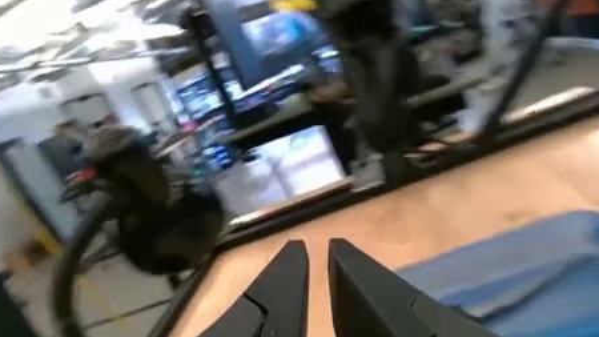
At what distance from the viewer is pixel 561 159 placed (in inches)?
23.67

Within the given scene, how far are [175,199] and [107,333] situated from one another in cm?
325.4

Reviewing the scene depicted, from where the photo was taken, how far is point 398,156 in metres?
0.76

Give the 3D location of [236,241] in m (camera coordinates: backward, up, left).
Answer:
(-0.835, -0.143, 0.125)

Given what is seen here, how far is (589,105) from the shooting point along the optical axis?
0.69 m

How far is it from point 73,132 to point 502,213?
552.9 cm

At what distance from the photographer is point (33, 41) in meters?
4.78

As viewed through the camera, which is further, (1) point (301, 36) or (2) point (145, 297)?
(2) point (145, 297)

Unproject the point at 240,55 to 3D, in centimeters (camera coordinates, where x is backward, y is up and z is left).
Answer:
(-125.9, 33.0, 17.5)

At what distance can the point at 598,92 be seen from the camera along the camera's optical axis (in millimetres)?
724

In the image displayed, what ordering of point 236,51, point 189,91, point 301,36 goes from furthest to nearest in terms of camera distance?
1. point 189,91
2. point 301,36
3. point 236,51

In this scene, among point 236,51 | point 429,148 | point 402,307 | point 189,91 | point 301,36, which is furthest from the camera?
point 189,91

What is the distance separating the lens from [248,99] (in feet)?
4.48

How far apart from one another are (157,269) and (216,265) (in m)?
0.33

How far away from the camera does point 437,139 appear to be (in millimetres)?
789

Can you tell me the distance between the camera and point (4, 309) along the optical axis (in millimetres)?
2125

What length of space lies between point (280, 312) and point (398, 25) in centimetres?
40.4

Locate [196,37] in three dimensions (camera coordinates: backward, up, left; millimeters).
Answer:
(-1360, 414, 330)

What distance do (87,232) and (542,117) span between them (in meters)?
0.69

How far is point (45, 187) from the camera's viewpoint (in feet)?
16.44

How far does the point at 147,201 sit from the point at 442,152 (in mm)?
520

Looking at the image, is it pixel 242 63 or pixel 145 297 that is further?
pixel 145 297

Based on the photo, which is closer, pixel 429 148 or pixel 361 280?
pixel 361 280
